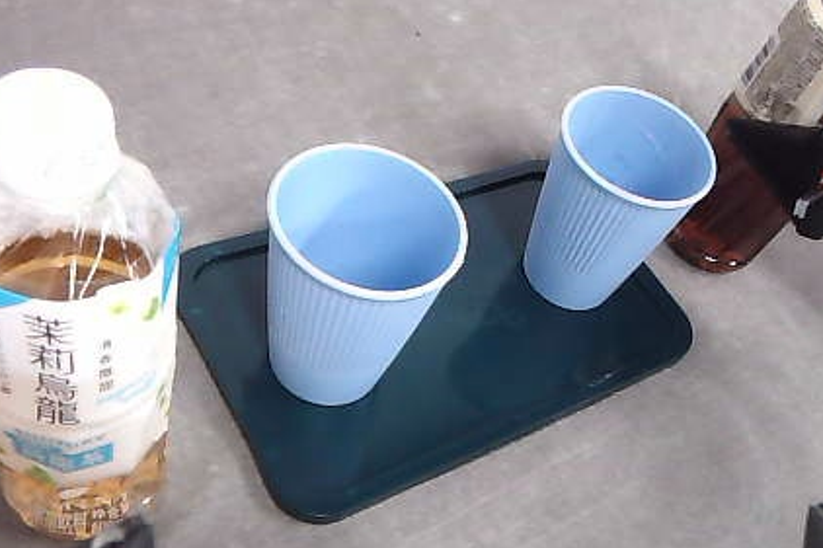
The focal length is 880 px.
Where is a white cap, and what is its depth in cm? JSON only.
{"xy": [49, 131], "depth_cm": 22.0}
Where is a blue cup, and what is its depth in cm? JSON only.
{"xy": [630, 166], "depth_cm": 49.7}
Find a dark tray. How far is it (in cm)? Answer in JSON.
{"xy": [500, 361], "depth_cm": 48.1}
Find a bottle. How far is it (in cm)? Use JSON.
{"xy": [59, 234], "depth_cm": 23.9}
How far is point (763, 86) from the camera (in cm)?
47.5
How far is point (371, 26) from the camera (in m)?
0.62
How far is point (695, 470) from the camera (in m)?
0.48
